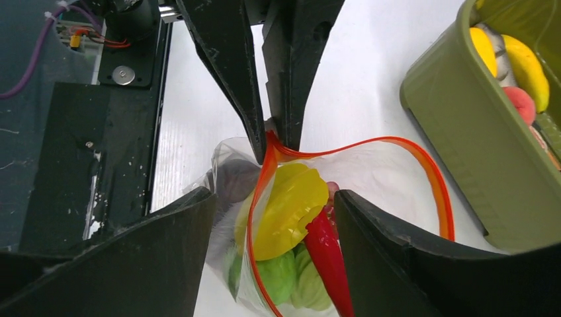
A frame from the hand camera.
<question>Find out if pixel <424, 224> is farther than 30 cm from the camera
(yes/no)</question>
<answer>Yes</answer>
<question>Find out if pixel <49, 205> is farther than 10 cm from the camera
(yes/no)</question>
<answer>Yes</answer>
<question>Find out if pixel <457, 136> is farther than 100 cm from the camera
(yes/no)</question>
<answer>No</answer>
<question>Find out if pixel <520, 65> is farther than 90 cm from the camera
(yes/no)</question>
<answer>No</answer>
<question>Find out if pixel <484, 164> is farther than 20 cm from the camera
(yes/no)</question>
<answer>Yes</answer>
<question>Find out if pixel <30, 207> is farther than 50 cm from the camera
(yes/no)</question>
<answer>No</answer>
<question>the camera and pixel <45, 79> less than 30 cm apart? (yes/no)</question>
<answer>No</answer>
